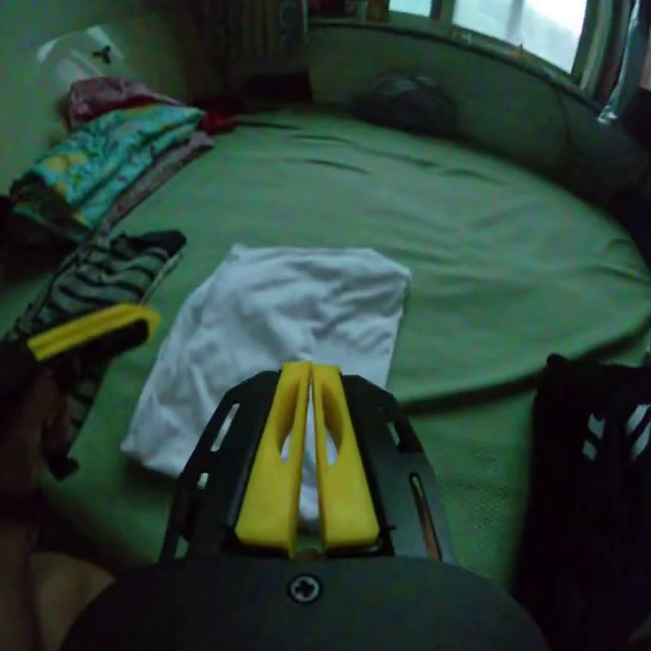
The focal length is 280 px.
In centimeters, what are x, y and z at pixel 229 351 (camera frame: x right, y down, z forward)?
(-11.4, 2.8, 32.7)

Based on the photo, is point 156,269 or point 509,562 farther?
point 156,269

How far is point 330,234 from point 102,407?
43.3 centimetres

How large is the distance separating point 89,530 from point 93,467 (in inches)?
3.19

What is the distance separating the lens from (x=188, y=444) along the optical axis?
27.0 centimetres

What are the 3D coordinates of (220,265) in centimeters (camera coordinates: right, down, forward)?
(-15.4, -9.3, 40.8)

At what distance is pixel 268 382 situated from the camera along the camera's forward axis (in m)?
0.100

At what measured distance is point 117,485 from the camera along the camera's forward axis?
23.8cm

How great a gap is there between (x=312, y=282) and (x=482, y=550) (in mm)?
377

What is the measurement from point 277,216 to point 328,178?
0.636 ft

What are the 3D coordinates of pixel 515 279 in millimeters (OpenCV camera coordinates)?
(334, -93, 444)

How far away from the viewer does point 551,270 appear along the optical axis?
1.586ft

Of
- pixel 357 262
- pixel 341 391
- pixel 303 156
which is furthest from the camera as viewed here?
pixel 303 156

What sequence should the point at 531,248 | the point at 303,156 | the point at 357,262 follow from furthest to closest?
the point at 303,156 > the point at 531,248 > the point at 357,262

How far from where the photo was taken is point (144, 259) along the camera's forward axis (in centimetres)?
38.2

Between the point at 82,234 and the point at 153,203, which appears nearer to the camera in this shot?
the point at 82,234

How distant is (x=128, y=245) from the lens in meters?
0.406

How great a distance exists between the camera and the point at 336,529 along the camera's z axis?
54mm

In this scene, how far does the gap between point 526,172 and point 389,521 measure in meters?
1.259

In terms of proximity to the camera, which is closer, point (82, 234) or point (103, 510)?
point (103, 510)

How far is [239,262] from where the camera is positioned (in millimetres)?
392

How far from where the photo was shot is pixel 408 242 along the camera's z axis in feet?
1.560

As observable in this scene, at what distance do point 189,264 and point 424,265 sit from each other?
37.2 centimetres
